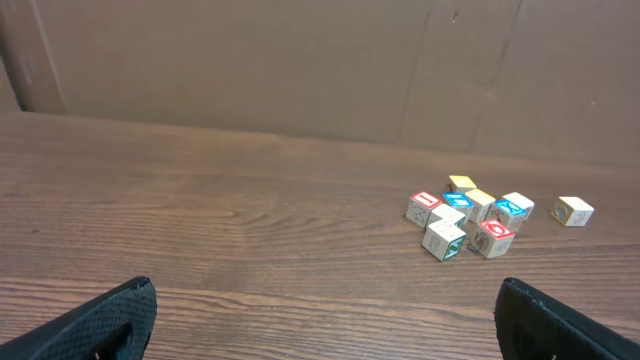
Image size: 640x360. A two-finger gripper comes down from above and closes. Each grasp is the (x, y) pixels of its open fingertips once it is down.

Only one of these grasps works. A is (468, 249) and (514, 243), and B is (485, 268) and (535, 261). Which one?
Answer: A

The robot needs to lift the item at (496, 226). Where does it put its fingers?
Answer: [[471, 231], [508, 258]]

